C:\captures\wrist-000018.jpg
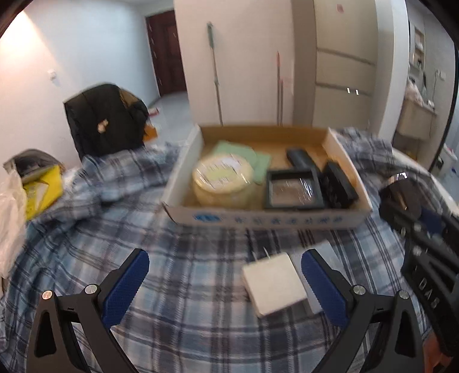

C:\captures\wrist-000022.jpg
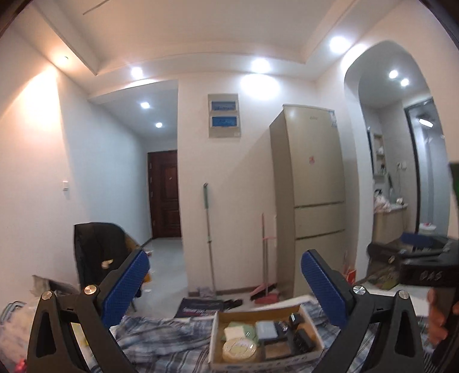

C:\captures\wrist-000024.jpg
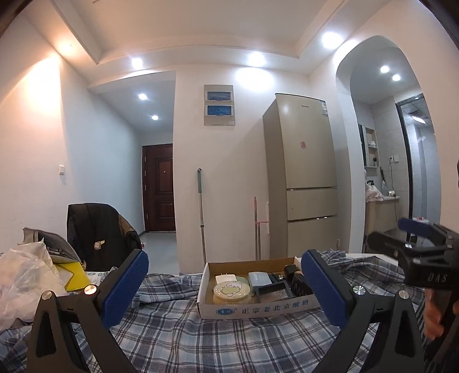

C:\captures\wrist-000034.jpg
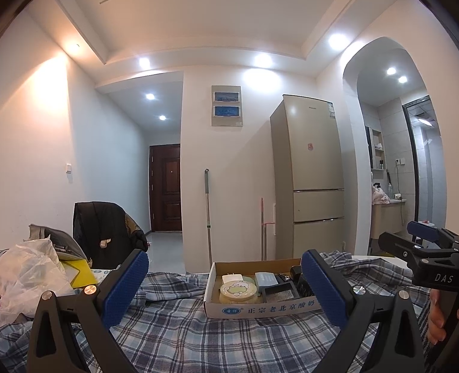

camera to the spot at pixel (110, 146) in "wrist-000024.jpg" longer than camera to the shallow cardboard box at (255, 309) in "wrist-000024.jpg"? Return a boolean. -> True
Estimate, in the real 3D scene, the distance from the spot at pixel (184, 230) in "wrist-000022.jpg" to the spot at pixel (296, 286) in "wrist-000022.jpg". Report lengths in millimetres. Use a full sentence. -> The spot at pixel (184, 230) in "wrist-000022.jpg" and the spot at pixel (296, 286) in "wrist-000022.jpg" are 1167 mm apart.
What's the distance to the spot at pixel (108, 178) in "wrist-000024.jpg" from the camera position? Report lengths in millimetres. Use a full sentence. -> The spot at pixel (108, 178) in "wrist-000024.jpg" lies at roughly 2521 mm from the camera.
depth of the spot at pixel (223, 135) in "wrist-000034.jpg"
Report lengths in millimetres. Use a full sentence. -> The estimated depth of the spot at pixel (223, 135) in "wrist-000034.jpg" from the camera is 1843 mm.
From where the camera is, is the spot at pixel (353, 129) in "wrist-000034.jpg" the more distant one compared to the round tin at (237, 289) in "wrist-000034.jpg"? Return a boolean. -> True
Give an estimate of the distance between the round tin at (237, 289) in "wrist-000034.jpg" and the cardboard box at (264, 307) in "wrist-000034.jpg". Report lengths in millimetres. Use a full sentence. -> A string stretched from the round tin at (237, 289) in "wrist-000034.jpg" to the cardboard box at (264, 307) in "wrist-000034.jpg" would measure 62 mm.
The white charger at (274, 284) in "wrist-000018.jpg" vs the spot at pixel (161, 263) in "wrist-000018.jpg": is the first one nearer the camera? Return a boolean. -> True
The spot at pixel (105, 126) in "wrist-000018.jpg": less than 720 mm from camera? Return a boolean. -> False
